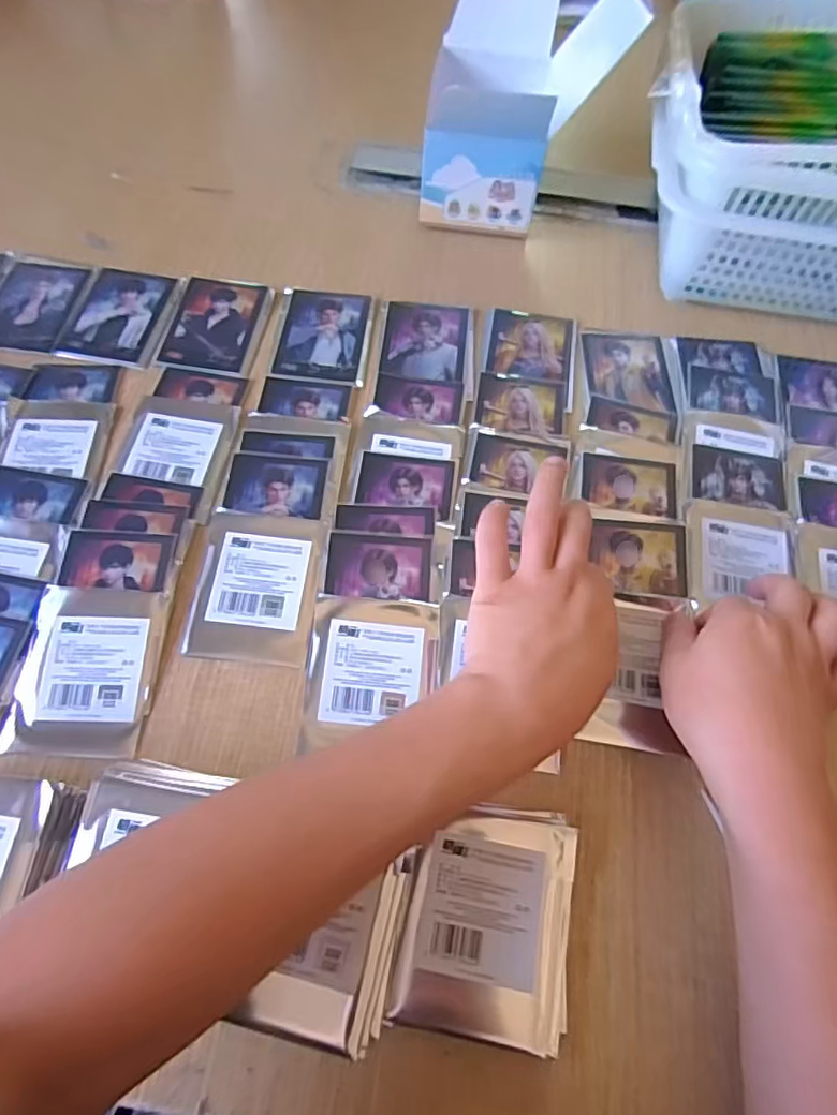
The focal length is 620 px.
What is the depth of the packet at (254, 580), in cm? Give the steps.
Edges: (271, 517), (245, 661)
Actual span ≈ 9.8 cm
Span in pixels = √((271 − 245)² + (661 − 517)²) = 146 px
Distance from the camera = focal length × actual span ÷ span in pixels = 620 × 9.8 ÷ 146 = 41.6 cm
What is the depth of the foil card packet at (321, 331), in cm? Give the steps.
Edges: (279, 333), (368, 343)
Actual span ≈ 7.4 cm
Span in pixels = √((368 − 279)² + (343 − 333)²) = 90 px
Distance from the camera = focal length × actual span ÷ span in pixels = 620 × 7.4 ÷ 90 = 51.0 cm
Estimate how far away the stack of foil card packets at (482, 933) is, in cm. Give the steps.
Edges: (483, 808), (483, 1041)
Actual span ≈ 12.4 cm
Span in pixels = 1041 − 808 = 233 px
Distance from the camera = focal length × actual span ÷ span in pixels = 620 × 12.4 ÷ 233 = 33.0 cm
